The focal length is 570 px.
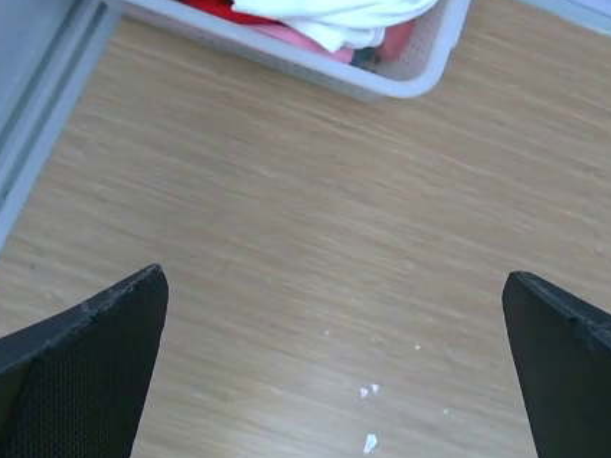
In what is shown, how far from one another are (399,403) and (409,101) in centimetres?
28.5

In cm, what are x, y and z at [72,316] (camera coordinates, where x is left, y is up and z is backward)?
(4.5, -1.7, -11.5)

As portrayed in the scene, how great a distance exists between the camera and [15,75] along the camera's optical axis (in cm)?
52.9

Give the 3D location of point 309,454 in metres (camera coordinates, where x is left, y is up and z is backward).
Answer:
(-0.004, -0.186, -0.472)

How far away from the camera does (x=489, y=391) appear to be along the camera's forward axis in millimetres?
493

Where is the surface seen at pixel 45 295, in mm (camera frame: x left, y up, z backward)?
(214, -55, -486)

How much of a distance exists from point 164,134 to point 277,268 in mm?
160

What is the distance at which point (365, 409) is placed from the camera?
48.3cm

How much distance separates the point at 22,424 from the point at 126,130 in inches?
18.36

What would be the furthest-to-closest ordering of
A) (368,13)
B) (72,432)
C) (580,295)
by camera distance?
(580,295)
(368,13)
(72,432)

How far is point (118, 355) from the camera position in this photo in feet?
0.402

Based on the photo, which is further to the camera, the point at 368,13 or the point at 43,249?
the point at 43,249

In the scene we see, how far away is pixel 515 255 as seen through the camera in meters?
0.523

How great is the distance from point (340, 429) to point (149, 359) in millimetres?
369

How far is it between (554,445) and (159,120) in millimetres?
474

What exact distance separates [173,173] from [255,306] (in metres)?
0.140

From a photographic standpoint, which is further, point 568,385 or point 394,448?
point 394,448

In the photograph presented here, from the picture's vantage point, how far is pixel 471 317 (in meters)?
0.507

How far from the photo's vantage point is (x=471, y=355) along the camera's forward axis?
1.638ft

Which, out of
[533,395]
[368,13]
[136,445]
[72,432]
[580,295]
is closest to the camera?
[72,432]

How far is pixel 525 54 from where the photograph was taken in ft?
1.890

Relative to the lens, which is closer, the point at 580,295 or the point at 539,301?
the point at 539,301

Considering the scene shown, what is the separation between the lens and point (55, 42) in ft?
1.776
